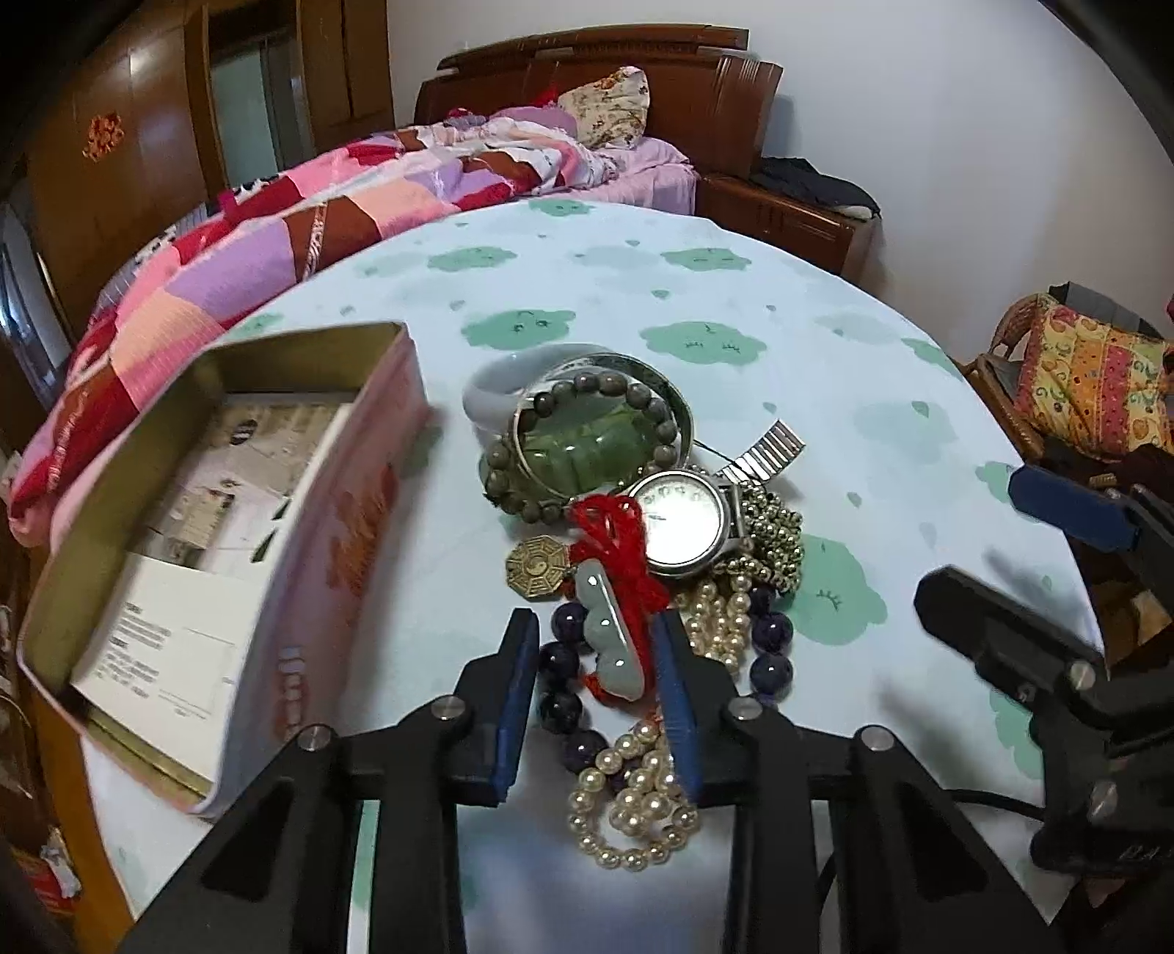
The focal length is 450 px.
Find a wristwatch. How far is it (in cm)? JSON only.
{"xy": [695, 525], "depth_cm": 13.6}
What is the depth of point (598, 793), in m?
0.104
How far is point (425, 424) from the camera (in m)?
0.197
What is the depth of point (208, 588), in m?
0.133
